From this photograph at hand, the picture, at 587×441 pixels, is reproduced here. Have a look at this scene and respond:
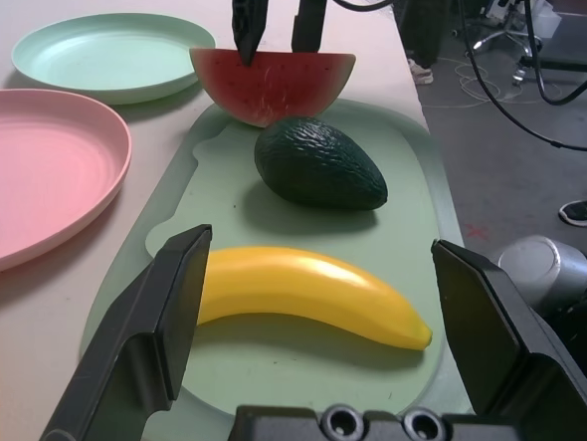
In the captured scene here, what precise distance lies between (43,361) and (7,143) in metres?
0.19

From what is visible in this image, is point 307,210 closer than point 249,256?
No

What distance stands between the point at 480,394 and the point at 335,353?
102 mm

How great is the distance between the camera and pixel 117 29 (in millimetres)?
460

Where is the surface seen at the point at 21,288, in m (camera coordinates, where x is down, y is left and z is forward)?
(0.037, 0.148, 0.209)

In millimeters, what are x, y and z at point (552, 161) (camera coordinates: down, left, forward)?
(-266, -1175, 1783)

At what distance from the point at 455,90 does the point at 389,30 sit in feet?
6.44

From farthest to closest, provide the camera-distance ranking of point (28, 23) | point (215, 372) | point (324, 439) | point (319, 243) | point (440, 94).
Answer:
point (440, 94), point (28, 23), point (319, 243), point (215, 372), point (324, 439)

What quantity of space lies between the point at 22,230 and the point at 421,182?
27.5 centimetres

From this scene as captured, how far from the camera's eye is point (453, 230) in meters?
0.27

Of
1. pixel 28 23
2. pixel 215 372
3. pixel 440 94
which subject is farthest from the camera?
pixel 440 94

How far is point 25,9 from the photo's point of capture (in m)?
0.51

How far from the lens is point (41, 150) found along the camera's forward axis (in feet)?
0.94

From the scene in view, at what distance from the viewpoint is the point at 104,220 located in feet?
0.82

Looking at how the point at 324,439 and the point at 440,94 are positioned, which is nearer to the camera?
the point at 324,439

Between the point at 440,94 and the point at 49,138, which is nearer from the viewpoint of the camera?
the point at 49,138

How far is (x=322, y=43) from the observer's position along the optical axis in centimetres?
51.4

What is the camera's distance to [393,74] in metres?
0.46

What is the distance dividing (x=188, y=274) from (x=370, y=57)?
0.46m

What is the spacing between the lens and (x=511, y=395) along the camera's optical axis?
82 mm

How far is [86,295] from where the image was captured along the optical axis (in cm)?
21.1

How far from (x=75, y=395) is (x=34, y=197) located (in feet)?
0.77

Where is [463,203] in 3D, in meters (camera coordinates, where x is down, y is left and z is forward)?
(-0.068, -0.678, 1.575)
